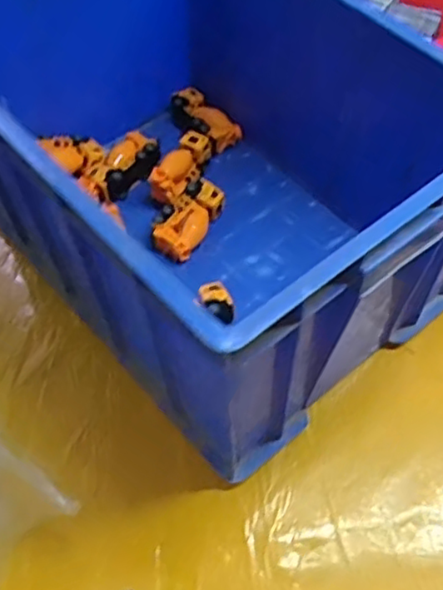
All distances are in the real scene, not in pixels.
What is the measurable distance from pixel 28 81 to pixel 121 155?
13.4 cm

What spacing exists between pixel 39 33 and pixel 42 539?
55.3cm

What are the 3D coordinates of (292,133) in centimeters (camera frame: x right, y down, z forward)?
(9.4, -20.7, 83.8)

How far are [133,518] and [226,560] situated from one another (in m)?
0.098

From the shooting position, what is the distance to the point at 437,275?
27.81 inches

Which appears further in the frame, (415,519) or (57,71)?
(57,71)

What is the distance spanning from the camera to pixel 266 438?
2.069ft

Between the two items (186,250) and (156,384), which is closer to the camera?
(156,384)

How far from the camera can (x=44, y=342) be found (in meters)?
0.739

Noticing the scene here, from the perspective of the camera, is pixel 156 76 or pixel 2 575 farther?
pixel 156 76

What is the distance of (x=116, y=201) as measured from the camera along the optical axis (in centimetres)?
82.7

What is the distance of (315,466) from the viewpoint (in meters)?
0.633

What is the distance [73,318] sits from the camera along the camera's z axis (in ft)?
2.439

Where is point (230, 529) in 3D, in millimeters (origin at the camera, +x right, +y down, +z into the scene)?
(9, 222, 603)

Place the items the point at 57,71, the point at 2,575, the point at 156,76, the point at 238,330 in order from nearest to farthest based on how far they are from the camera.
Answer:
the point at 238,330
the point at 2,575
the point at 57,71
the point at 156,76

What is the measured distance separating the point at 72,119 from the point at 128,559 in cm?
54.0

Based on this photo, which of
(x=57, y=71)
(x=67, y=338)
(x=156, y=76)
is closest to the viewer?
(x=67, y=338)

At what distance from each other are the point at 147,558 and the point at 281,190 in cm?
48.1

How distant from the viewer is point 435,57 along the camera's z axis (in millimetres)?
568

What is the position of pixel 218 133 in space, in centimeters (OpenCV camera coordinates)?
(-0.1, -21.6, 88.3)

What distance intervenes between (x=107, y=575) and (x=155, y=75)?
0.637m

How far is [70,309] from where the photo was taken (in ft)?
2.457

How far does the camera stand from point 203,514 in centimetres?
61.6
